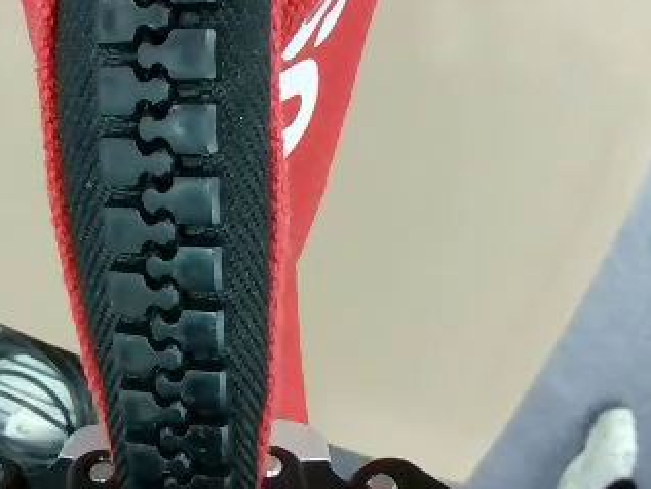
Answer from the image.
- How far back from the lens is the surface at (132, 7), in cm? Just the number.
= 6.6
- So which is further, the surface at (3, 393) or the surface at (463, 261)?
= surface at (3, 393)
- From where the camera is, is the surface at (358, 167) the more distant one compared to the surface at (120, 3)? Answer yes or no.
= Yes.
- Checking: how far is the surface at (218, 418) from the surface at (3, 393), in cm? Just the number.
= 62.3
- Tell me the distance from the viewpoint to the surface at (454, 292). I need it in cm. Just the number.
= 49.6
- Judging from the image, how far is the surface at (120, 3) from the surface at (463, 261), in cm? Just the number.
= 43.7
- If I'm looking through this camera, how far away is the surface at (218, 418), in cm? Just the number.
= 8.2
